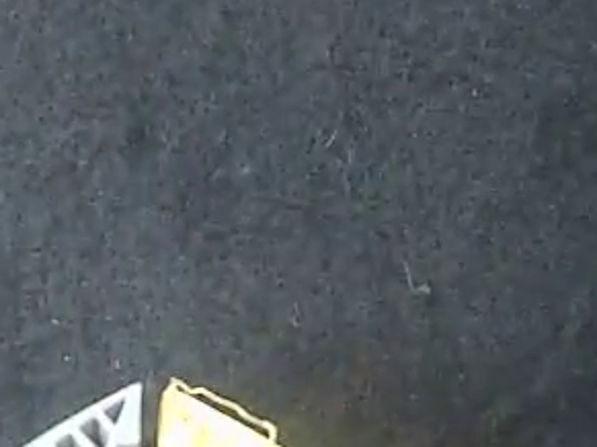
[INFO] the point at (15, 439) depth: 6.0 in
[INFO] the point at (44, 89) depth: 6.8 in
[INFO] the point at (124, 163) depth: 6.6 in
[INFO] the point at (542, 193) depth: 6.3 in
